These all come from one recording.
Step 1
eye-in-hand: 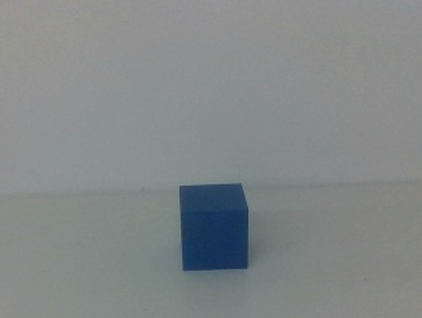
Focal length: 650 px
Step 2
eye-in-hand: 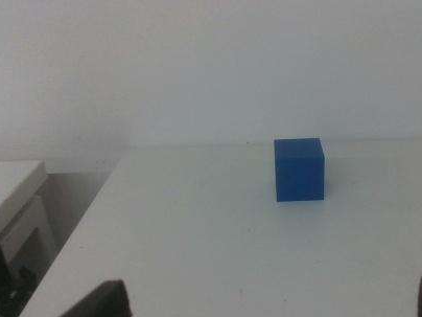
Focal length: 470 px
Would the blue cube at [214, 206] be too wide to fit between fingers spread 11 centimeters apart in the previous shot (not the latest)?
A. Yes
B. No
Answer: B.
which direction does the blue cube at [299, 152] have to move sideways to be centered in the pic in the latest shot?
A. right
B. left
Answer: B.
